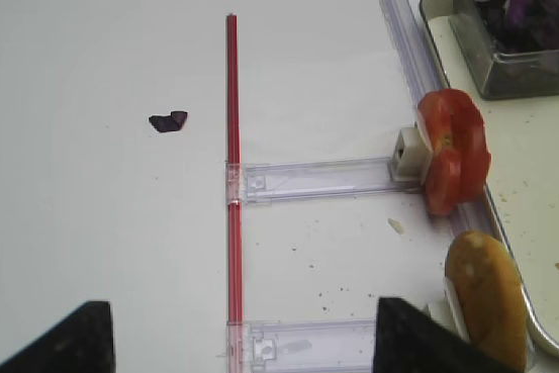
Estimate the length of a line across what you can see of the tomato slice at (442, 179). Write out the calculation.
Real size ≈ 4.5 cm
Opposite edges: (442, 150), (442, 214)
Apparent size = 214 - 150 = 64 px
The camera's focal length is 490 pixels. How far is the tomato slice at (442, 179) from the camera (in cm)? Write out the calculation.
Depth = focal length · real size / apparent size = 490 · 4.5 / 64 = 34.5 cm
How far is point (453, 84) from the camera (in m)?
0.44
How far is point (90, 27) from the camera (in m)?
0.55
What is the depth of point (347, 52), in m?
0.48
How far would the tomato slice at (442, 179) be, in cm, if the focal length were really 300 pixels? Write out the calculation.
Depth = focal length · real size / apparent size = 300 · 4.5 / 64 = 21.1 cm
